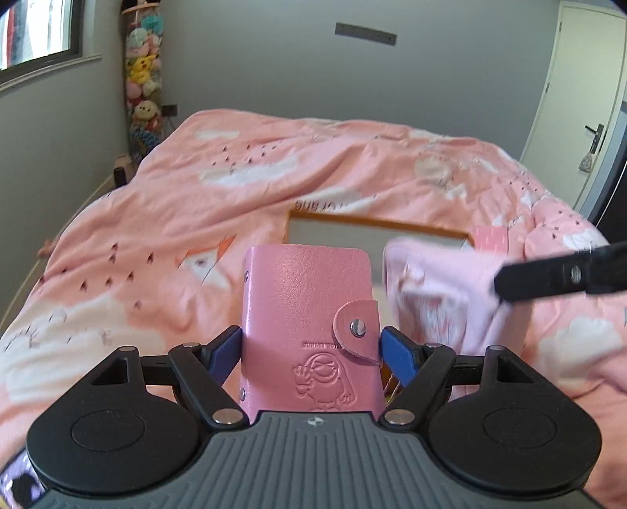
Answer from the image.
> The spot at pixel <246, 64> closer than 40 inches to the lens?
No
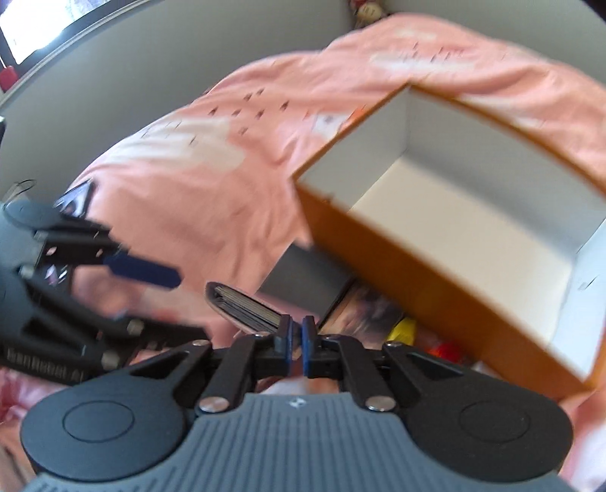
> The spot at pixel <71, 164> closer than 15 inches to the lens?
No
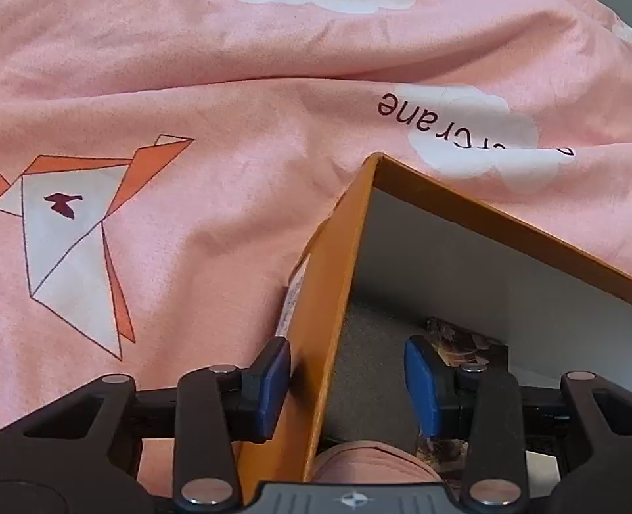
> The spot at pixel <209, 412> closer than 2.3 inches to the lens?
No
